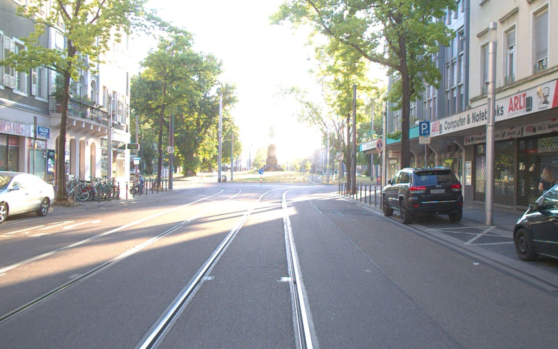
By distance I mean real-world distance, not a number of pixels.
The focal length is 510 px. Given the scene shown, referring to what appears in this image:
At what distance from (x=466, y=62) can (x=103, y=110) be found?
23.7m

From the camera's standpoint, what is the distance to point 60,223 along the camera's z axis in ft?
50.9

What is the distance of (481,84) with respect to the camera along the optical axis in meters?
24.5

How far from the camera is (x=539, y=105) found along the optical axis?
1524cm

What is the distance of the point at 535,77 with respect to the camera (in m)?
19.1

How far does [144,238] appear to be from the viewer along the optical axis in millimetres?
11813

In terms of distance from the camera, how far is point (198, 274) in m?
7.86

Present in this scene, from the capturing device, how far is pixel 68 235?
12237 millimetres

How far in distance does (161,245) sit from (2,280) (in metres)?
3.70

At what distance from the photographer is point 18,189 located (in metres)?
16.2

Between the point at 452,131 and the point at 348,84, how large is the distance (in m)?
17.4

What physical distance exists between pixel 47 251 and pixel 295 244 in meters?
4.97

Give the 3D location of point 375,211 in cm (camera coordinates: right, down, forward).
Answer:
(408, 150, 2161)

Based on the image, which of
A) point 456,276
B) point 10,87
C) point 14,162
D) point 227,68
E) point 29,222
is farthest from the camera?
point 227,68

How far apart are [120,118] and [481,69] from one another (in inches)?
1167

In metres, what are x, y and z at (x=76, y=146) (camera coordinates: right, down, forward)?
(-13.39, -1.77, 33.95)

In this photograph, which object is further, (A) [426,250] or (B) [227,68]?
(B) [227,68]

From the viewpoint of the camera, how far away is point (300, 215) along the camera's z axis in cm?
1878

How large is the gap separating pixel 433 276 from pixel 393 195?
11018 mm

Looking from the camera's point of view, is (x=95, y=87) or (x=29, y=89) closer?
(x=29, y=89)

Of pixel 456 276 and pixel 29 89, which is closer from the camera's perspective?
pixel 456 276

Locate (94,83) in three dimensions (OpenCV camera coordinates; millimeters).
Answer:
(-13497, -6341, 37364)

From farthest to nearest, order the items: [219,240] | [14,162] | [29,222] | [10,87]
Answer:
[14,162] > [10,87] > [29,222] > [219,240]
